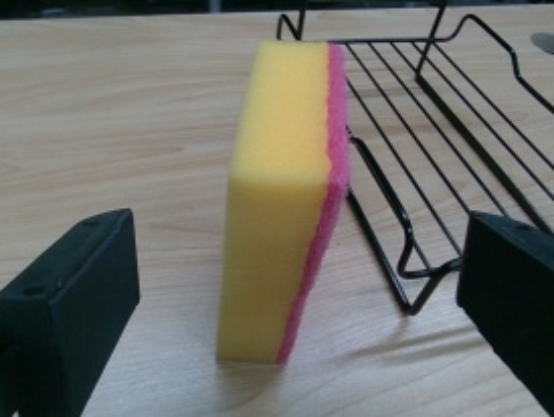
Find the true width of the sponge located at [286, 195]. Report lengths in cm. About 2.9 centimeters
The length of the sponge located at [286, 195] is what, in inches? About 4.9 inches
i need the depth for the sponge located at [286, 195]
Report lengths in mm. About 108 millimeters
